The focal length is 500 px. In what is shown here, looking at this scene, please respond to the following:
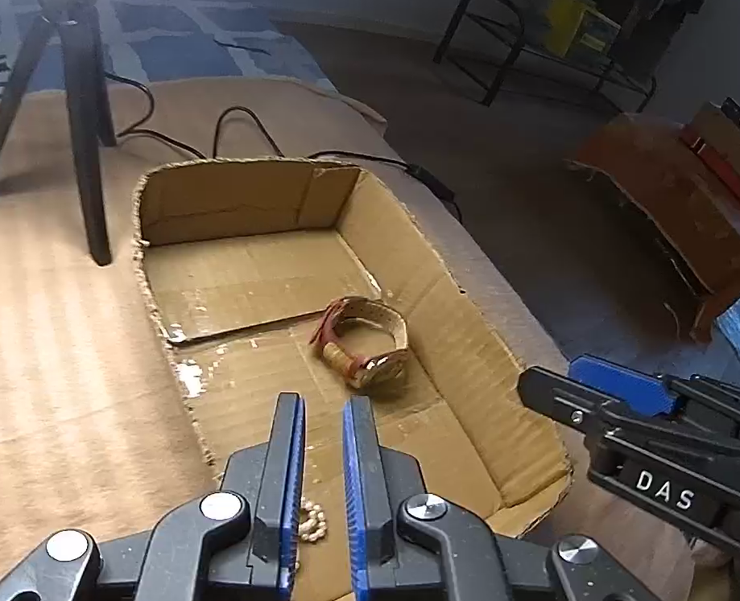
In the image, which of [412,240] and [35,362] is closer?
[35,362]

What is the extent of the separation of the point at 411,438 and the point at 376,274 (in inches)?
4.85

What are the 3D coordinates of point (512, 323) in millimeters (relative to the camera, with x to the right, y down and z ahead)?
(120, 19, 406)

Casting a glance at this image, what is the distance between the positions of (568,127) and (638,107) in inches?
44.35

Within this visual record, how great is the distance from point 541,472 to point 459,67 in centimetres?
189.5

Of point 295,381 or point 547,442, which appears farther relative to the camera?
point 295,381

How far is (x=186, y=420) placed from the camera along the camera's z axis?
0.24 m

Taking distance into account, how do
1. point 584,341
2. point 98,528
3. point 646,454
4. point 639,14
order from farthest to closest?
1. point 639,14
2. point 584,341
3. point 98,528
4. point 646,454

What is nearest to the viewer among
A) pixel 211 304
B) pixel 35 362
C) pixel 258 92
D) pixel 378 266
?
pixel 35 362

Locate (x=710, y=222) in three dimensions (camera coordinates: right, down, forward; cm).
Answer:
(102.5, -21.9, 121.5)

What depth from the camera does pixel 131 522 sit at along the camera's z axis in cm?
19.7

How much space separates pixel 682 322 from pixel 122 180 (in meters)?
1.45

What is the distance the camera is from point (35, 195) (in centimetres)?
29.4

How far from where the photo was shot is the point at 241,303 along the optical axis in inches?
11.63

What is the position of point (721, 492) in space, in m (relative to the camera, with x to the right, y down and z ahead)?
(0.101, 0.055, 0.107)

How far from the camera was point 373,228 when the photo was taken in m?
0.35

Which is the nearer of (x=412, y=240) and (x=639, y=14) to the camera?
(x=412, y=240)

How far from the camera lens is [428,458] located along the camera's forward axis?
0.907 feet

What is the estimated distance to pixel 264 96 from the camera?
486 mm

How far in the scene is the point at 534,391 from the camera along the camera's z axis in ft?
0.67

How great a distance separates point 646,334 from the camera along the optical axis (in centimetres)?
112.2

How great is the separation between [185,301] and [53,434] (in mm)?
112

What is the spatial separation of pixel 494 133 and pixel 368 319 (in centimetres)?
137.4
